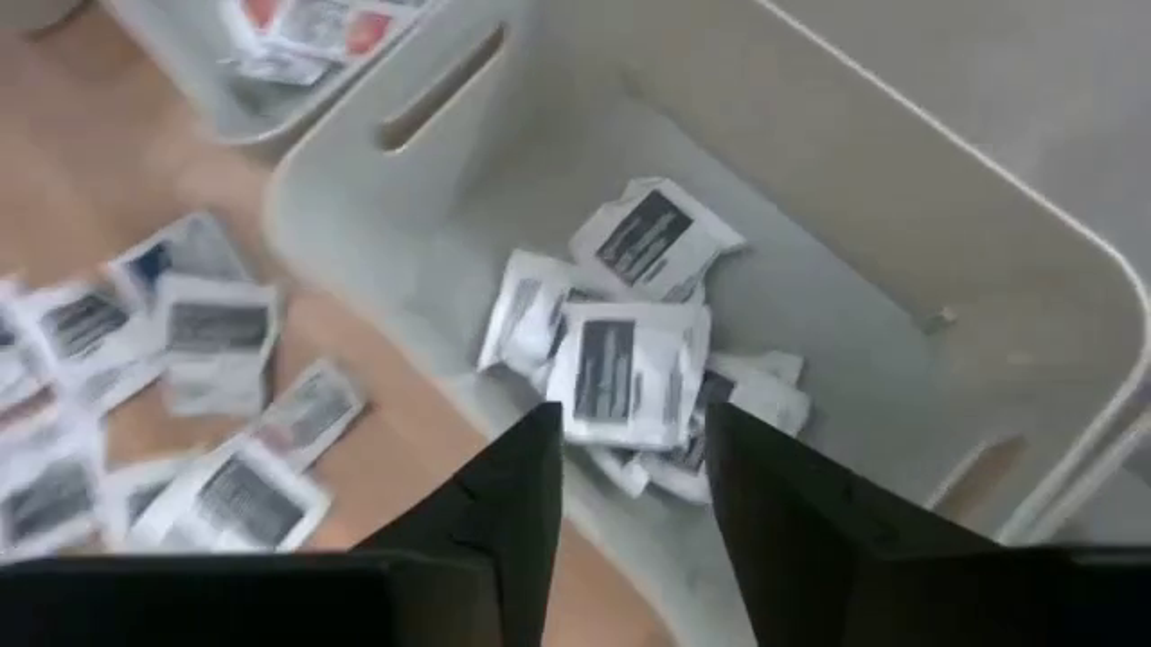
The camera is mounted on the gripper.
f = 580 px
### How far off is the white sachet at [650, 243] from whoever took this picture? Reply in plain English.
Seen from the camera, the white sachet at [650, 243] lies at a depth of 22.0 cm.

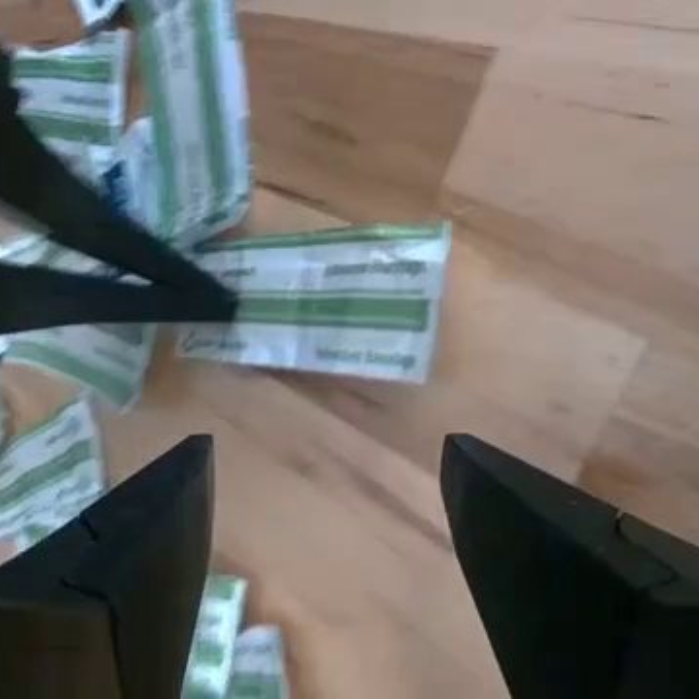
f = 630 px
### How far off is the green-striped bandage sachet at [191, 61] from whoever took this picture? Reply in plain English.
Seen from the camera, the green-striped bandage sachet at [191, 61] lies at a depth of 18.5 cm.

